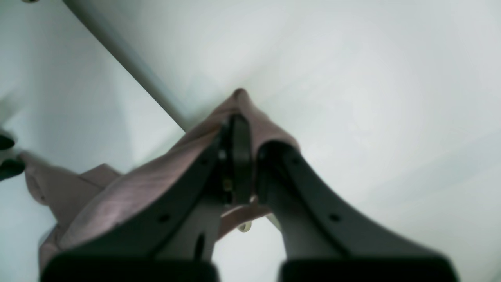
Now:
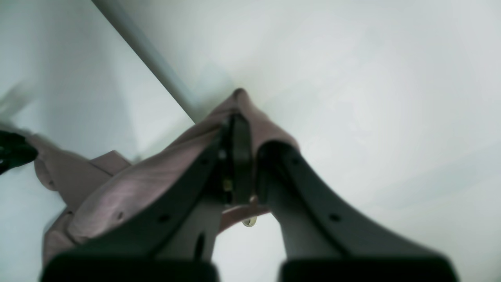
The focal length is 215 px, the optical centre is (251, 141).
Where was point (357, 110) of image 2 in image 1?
[343, 112]
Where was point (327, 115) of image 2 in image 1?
[314, 118]
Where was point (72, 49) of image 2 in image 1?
[62, 66]
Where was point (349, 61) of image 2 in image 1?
[331, 65]
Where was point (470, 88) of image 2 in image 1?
[450, 86]
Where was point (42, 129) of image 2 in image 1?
[33, 142]
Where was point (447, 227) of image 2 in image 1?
[442, 224]
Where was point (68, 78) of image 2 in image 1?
[59, 94]
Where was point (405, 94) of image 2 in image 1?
[388, 94]
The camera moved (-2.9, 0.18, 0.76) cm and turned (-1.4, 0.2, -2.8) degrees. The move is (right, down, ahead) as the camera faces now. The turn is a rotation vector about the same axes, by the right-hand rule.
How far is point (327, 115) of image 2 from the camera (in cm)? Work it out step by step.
In image 1: (314, 118)
Lens distortion: small
Without the rotation = (314, 118) rotated by (1.4, -0.2, 2.8) degrees = (315, 116)
Disparity in x = 315 - 327 = -12 px
Pixels from centre = 315 - 251 = 64 px
Depth = (focal length × move right - pixels from centre × move ahead) / disparity = (215 × (-2.9) - 64 × 0.76) / (-12) = (-623.5 - 48.64) / (-12) = -672.14 / (-12) = 56.0 cm
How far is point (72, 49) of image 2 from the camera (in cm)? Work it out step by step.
In image 1: (62, 66)
Lens distortion: small
Without the rotation = (62, 66) rotated by (1.4, -0.2, 2.8) degrees = (63, 50)
Disparity in x = 63 - 72 = -9 px, too small to triangulate
Depth by eye ≈ 51.7 cm
